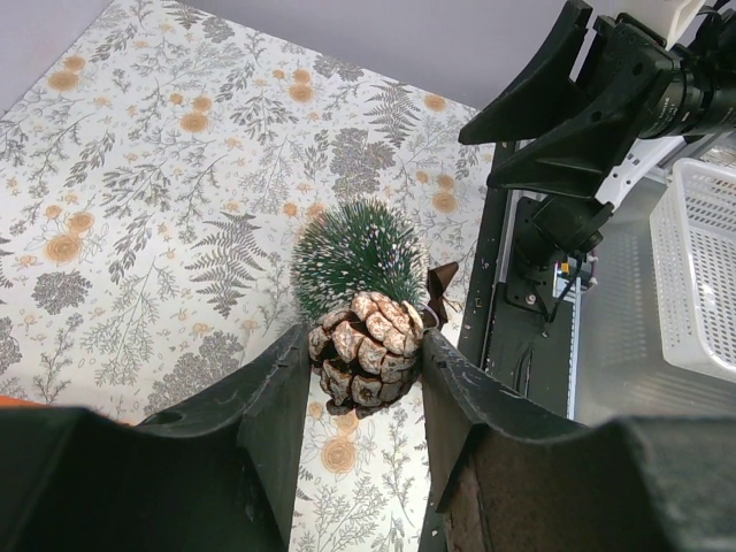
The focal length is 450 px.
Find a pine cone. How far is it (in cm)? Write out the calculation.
Location: (366, 344)
Endpoints: (352, 300), (388, 403)
Span in the image = sqrt((388 - 352)^2 + (403 - 300)^2) = 109 px
Real span ≈ 3.2 cm
Distance = focal length * real span / span in the image = 450 * 3.2 / 109 = 13.2 cm
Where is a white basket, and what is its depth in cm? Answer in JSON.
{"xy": [683, 278], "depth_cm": 61.1}
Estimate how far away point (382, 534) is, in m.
0.49
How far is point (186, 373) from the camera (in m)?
0.52
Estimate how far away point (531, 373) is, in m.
0.60
